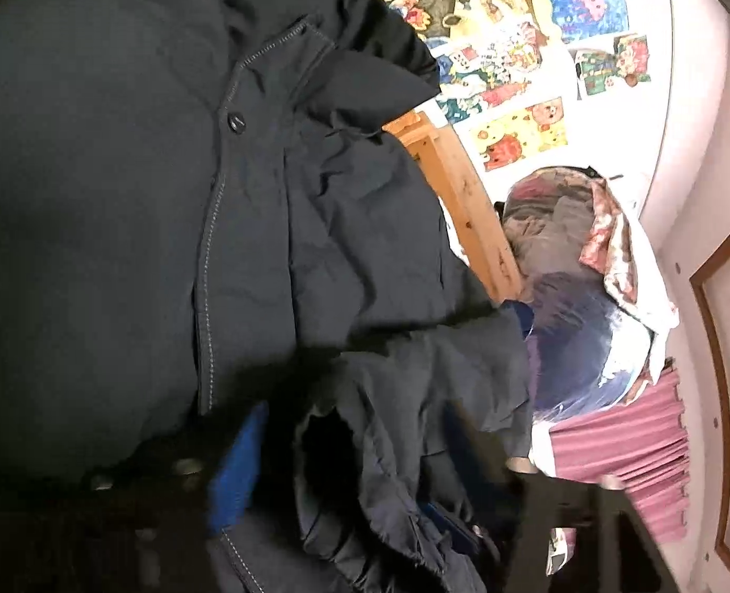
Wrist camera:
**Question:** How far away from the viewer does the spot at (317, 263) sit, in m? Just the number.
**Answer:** 0.182

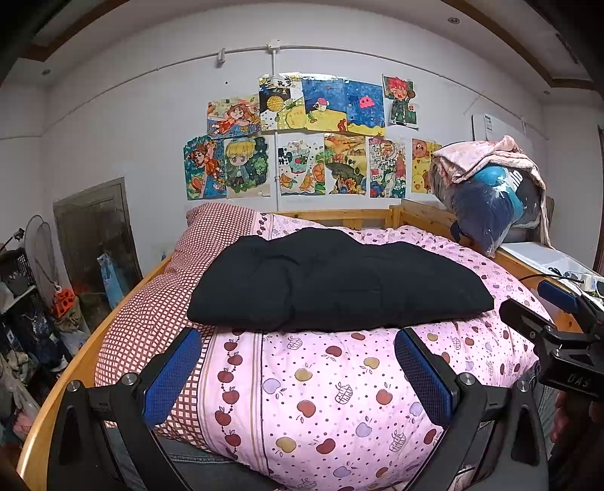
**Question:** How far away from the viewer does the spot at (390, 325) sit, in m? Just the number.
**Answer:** 0.321

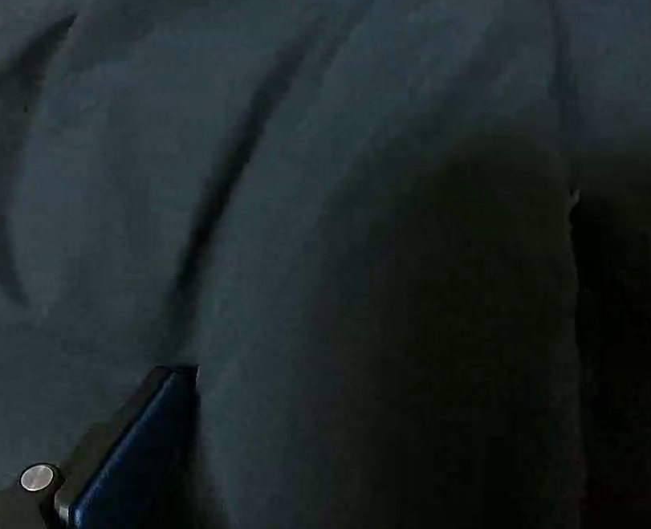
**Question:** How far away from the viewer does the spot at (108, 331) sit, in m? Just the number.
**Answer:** 0.117

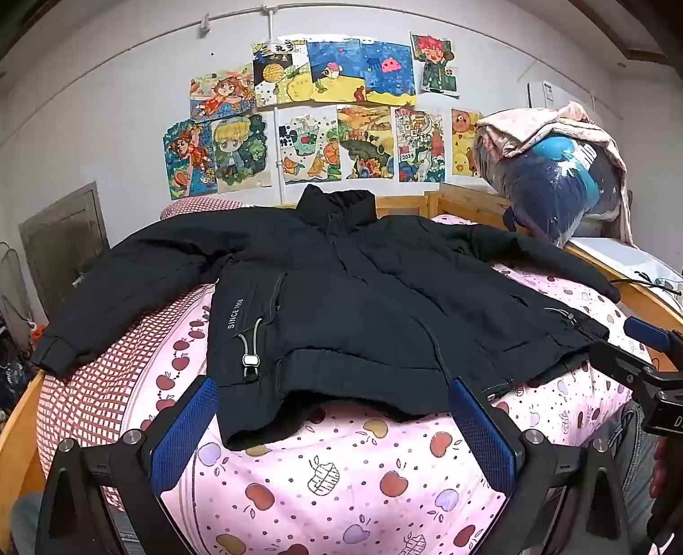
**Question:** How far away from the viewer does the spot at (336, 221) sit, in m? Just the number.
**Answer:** 0.710

